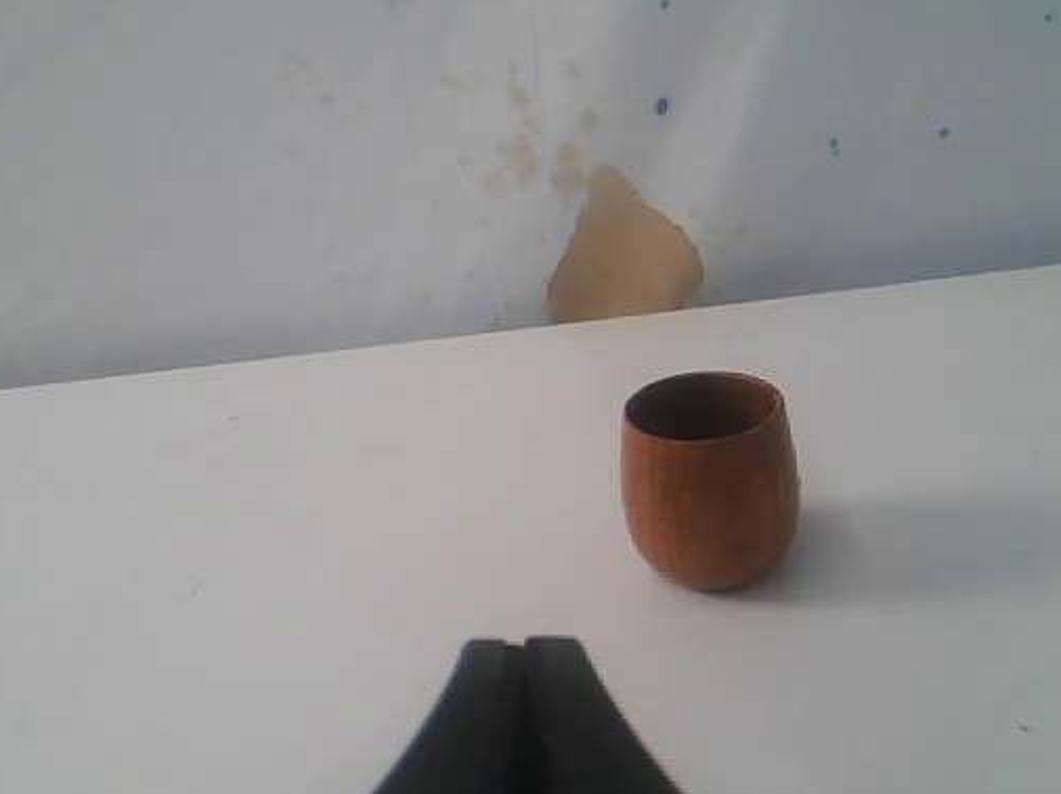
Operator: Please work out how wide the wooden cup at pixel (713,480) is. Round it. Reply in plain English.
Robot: The wooden cup at pixel (713,480) is roughly 7 cm across.
